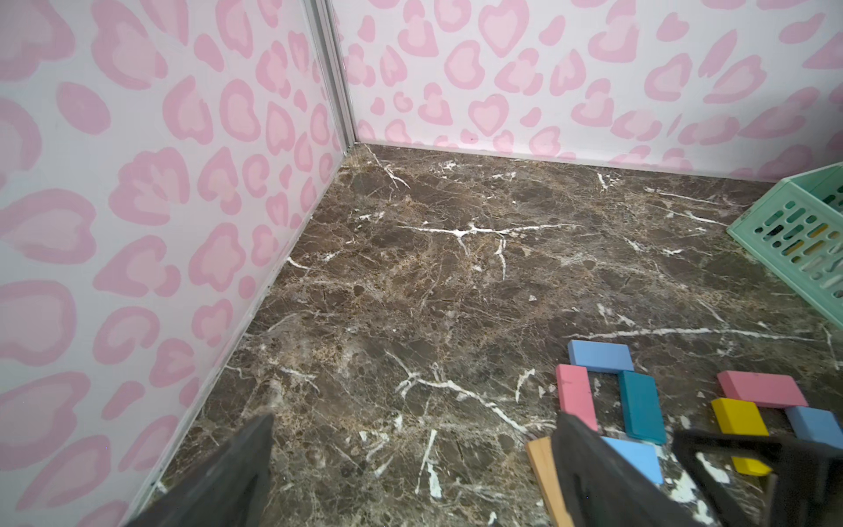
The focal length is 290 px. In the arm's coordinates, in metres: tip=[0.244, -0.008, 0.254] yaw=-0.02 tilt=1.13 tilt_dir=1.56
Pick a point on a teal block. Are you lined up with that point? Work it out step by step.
Teal block: pixel (639, 394)
Going straight down, the gripper lands at: (415, 481)
Offset right in the image ≈ 0.234 m
Offset up in the image ≈ 0.067 m
Image right, in the arm's axes = (cos(yaw), sin(yaw)) = (cos(-0.02), sin(-0.02)) = (1.000, -0.020)
Image up, in the arm's axes = (-sin(yaw), cos(yaw)) = (0.020, 1.000)
Move = offset right × image right + offset up × image up = 0.234 × (1.000, -0.020) + 0.067 × (0.020, 1.000) = (0.235, 0.062) m
New position = tip + move = (0.244, -0.008) + (0.235, 0.062) = (0.479, 0.054) m
Distance to move = √(0.235² + 0.062²) = 0.243 m
Lined up (within 0.02 m)? 0.243 ≥ 0.02, so no
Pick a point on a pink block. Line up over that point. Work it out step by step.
Pink block: pixel (572, 376)
Going straight down, the gripper lands at: (415, 481)
Offset right in the image ≈ 0.171 m
Offset up in the image ≈ 0.085 m
Image right, in the arm's axes = (cos(yaw), sin(yaw)) = (cos(-0.02), sin(-0.02)) = (1.000, -0.020)
Image up, in the arm's axes = (-sin(yaw), cos(yaw)) = (0.020, 1.000)
Move = offset right × image right + offset up × image up = 0.171 × (1.000, -0.020) + 0.085 × (0.020, 1.000) = (0.173, 0.082) m
New position = tip + move = (0.244, -0.008) + (0.173, 0.082) = (0.417, 0.074) m
Distance to move = √(0.173² + 0.082²) = 0.191 m
Already lined up (within 0.02 m)? 0.191 ≥ 0.02, so no
